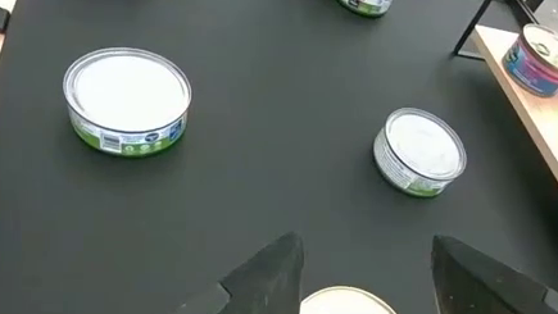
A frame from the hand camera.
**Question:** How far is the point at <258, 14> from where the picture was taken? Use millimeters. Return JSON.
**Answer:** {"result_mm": 481}

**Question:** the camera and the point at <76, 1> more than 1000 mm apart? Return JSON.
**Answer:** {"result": false}

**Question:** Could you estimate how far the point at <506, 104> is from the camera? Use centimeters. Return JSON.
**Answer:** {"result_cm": 51.8}

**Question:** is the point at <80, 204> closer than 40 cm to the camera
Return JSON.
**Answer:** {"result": true}

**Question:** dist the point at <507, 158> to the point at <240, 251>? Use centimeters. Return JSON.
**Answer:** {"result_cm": 33.3}

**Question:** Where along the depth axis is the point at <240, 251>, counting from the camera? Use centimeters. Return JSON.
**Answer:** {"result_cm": 30.1}

